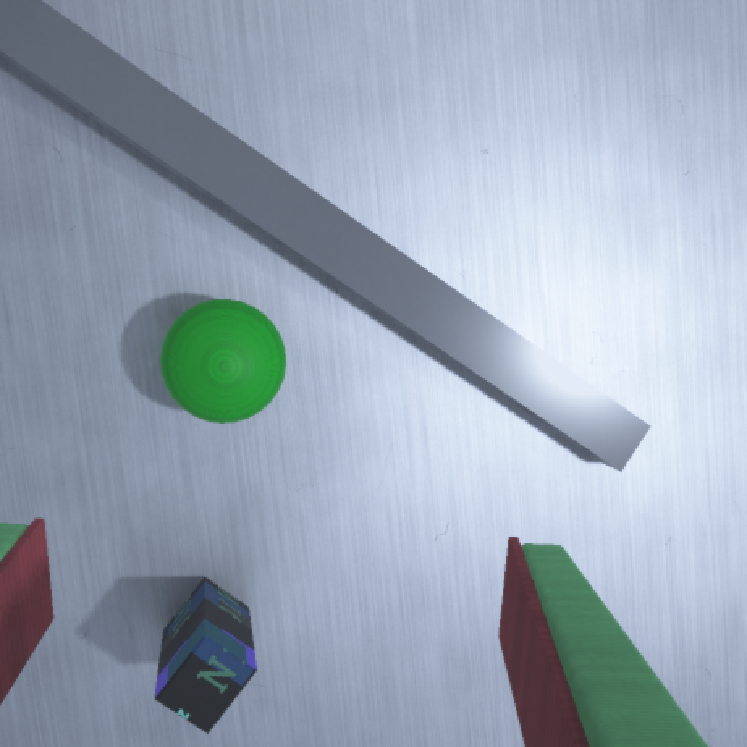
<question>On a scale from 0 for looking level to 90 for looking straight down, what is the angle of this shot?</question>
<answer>78°</answer>
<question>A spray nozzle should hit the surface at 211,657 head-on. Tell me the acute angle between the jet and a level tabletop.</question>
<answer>90°</answer>
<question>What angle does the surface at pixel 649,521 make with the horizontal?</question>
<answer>0°</answer>
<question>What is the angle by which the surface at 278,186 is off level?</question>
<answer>0°</answer>
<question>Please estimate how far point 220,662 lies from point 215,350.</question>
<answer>9.2 cm</answer>
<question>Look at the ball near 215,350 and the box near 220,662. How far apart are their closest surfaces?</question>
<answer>5.8 cm</answer>
